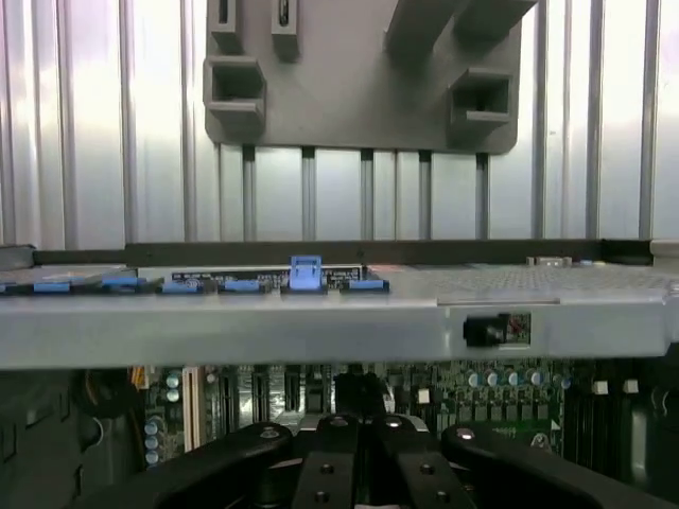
Question: How far is point x=418, y=248 from me, looking through this camera? Reply in plain English.
Answer: Depth: 0.269m.

Question: How distant is point x=599, y=297 from point x=418, y=248? Reply in plain English.
Answer: I get 0.150m.

Question: how far is it point x=146, y=233 to point x=121, y=218
Reply in plain English.
Answer: approx 0.019m

Question: I'd like the distance from the camera to point x=146, y=233. Reply in plain English.
Answer: It's 0.274m away.

Question: Estimate depth: point x=629, y=207. Reply in plain English.
Answer: The depth is 0.291m.

Question: Estimate how far from the lens point x=174, y=198 is. Reply in plain English.
Answer: Roughly 0.275m from the viewpoint.

Question: What distance separates point x=629, y=207 from point x=299, y=122? Reply in plain English.
Answer: Just about 0.237m.

